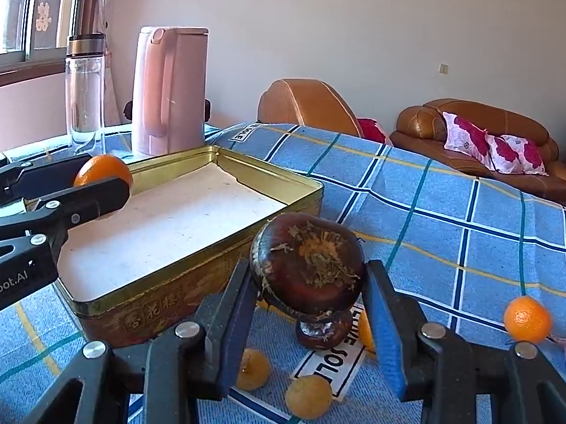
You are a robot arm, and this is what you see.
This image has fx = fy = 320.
<question>If you traced a finger across the picture starting from its left side, would it hit the dark brown round fruit at pixel (x=308, y=260) after the pink kettle?
Options: yes | no</question>
<answer>yes</answer>
<question>Which fits the blank to make this true, closer to or farther from: 'the dark brown round fruit at pixel (x=308, y=260) is ___ the camera than the pink kettle'?
Options: farther from | closer to</question>
<answer>closer to</answer>
<question>If the frame were rotated by two half-turns, where would the dark brown round fruit at pixel (x=308, y=260) sit relative to the pink kettle, left or right?
Options: left | right</question>
<answer>right</answer>
<question>If the camera's view of one object were obstructed by the other after lining them up, which would be getting obstructed, the dark brown round fruit at pixel (x=308, y=260) or the pink kettle?
Options: the pink kettle | the dark brown round fruit</question>
<answer>the pink kettle</answer>
<question>Sweeping your gaze up the frame from its lower edge, which would you notice first, the small tan fruit at pixel (x=308, y=395) or the pink kettle?
Options: the small tan fruit | the pink kettle</question>
<answer>the small tan fruit</answer>
